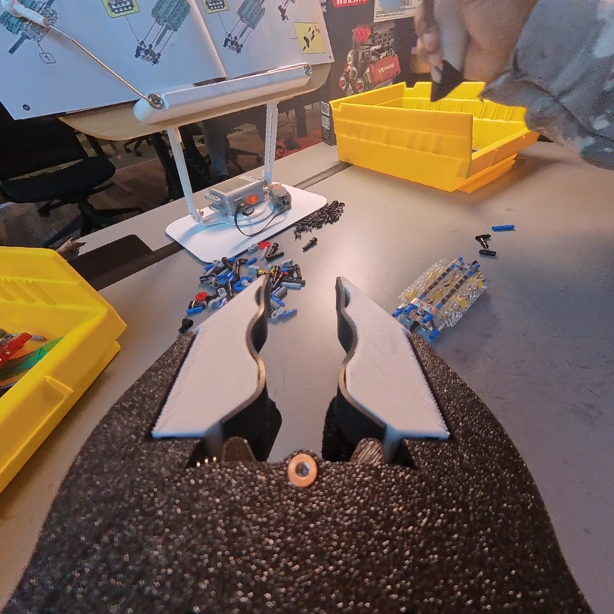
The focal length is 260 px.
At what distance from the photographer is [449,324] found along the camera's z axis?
0.211 m

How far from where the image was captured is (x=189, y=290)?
0.299 meters

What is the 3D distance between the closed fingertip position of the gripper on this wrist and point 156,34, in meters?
0.265

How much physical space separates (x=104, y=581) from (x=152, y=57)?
334 millimetres

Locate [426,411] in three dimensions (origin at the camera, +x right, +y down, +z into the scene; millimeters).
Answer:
(32, 28, 68)

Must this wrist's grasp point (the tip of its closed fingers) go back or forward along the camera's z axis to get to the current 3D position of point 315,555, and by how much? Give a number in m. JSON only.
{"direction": "back", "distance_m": 0.111}

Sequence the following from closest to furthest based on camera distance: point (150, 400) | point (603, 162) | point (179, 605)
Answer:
point (179, 605), point (150, 400), point (603, 162)

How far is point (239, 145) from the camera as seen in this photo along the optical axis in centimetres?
296.7

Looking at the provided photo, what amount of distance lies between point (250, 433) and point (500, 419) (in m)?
0.181

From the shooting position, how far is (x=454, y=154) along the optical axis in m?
0.361

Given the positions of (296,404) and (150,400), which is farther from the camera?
(296,404)

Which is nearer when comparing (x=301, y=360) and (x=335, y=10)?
(x=301, y=360)

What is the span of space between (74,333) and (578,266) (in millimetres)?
464

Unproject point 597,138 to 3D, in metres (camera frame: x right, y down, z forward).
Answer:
(0.273, -0.158, 0.242)

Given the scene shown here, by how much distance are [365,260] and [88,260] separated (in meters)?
0.386

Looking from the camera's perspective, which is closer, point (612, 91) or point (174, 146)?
point (612, 91)

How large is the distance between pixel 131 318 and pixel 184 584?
0.292 m

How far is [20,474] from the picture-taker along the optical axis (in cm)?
17.7

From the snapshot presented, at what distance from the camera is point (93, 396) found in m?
0.214

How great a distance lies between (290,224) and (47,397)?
31.2 cm

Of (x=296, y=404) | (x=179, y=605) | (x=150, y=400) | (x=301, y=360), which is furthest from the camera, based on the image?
(x=301, y=360)

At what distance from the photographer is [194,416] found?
6.6 cm

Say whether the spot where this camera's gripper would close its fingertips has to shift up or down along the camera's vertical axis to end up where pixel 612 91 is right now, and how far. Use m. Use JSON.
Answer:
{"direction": "up", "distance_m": 0.164}

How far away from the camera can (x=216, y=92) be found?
0.824 feet

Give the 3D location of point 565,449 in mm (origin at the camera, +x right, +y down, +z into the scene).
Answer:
(158, 87, 157)

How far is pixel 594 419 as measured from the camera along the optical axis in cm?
16.7

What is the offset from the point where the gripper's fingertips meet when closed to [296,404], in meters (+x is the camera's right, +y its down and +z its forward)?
(-0.008, 0.088, 0.041)
